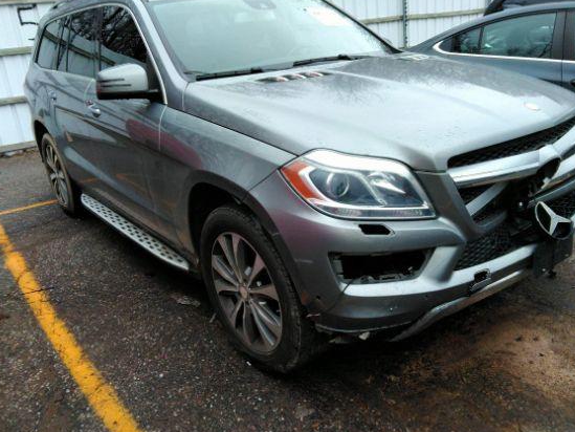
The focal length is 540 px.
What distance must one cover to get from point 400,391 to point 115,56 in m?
2.56

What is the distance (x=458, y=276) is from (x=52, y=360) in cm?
215

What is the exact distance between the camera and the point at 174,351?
289 centimetres

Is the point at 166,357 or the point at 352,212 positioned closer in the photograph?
the point at 352,212

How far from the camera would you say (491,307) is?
2.99 m

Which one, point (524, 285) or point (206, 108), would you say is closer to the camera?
point (206, 108)

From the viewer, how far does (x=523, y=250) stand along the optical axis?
229 centimetres

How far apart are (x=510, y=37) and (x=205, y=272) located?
12.1 feet

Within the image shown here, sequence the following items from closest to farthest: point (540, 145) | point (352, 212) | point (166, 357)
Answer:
point (352, 212) < point (540, 145) < point (166, 357)

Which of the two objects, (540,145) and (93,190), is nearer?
(540,145)

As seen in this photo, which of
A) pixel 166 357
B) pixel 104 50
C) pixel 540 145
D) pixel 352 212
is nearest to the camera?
pixel 352 212

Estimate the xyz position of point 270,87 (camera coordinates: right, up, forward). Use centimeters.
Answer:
(-8, 63, 266)

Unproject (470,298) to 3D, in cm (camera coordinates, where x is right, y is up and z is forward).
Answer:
(73, -33, 216)

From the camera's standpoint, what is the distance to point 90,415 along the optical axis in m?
2.48

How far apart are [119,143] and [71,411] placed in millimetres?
1540

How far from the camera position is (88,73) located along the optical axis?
381 cm

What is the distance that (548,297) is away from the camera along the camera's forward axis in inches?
120

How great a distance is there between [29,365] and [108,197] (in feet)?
4.31

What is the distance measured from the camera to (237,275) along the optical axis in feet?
8.39

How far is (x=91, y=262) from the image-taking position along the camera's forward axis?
411 cm

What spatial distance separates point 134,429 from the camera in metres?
2.37

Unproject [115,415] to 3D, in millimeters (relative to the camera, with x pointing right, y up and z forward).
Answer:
(-765, -890, 2465)

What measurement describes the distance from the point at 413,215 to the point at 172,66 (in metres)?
1.56
